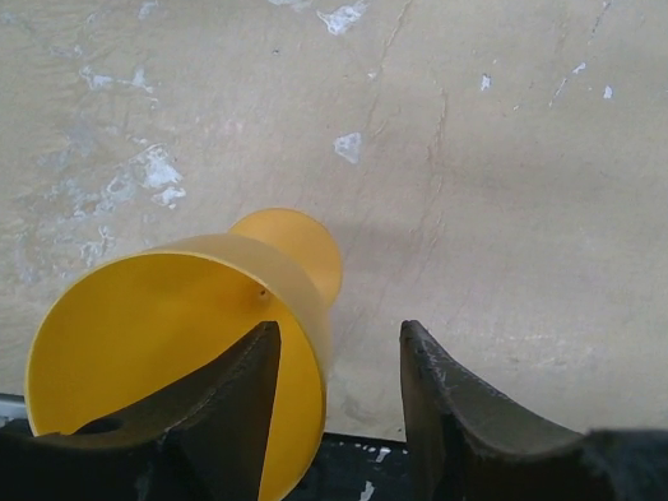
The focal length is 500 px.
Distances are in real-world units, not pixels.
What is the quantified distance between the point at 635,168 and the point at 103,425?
30.3 centimetres

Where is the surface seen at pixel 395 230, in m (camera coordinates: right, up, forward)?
(0.037, 0.012, 0.293)

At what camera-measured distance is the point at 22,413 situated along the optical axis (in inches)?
12.64

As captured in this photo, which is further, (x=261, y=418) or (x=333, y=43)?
(x=333, y=43)

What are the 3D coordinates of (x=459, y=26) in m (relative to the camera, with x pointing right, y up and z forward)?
(0.070, 0.125, 0.270)

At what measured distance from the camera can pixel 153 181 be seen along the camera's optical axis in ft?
0.967

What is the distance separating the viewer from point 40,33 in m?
0.283

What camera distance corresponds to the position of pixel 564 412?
1.009 ft

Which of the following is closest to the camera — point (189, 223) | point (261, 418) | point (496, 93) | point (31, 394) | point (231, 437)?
point (231, 437)

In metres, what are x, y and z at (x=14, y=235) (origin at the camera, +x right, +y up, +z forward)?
(-0.189, 0.009, 0.304)

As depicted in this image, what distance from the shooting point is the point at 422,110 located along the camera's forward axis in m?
0.280

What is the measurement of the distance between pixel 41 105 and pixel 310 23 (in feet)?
0.523

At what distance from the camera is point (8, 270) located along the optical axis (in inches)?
12.15

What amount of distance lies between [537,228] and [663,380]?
0.432ft

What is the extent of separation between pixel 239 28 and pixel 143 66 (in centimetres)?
5.8

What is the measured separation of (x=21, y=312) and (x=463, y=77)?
0.982 ft

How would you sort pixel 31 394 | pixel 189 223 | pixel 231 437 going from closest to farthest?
pixel 231 437
pixel 31 394
pixel 189 223

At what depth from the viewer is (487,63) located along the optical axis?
273 millimetres

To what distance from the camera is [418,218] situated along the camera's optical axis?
29.1cm

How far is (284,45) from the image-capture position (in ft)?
0.910

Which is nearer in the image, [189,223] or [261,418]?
[261,418]

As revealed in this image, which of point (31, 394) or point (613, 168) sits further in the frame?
point (613, 168)

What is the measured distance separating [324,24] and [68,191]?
177 millimetres
